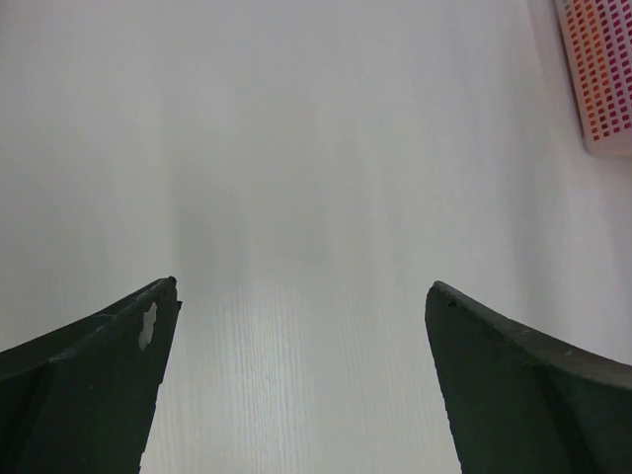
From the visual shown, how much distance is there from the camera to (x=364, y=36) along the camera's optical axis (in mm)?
431

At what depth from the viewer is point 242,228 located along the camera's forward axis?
332 mm

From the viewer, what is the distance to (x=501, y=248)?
18.82 inches

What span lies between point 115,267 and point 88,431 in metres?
0.214

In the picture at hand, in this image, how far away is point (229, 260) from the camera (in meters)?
0.322

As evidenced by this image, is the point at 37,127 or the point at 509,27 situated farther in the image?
the point at 509,27

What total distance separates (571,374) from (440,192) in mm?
389

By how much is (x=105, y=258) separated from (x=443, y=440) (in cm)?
33.1

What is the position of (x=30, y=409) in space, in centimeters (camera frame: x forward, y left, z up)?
(6.8, 4.7, -2.9)

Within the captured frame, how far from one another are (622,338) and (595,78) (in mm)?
344

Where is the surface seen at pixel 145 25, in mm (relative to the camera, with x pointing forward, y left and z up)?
(320, 131, 163)

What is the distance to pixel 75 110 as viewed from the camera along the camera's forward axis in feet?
0.936

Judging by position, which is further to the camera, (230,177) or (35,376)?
(230,177)

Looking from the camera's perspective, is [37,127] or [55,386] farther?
[37,127]

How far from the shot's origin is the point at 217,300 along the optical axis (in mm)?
313

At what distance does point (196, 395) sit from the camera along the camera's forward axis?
0.294 m

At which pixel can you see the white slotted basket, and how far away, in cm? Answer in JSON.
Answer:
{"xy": [608, 80], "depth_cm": 55.8}

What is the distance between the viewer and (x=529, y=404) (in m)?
0.083
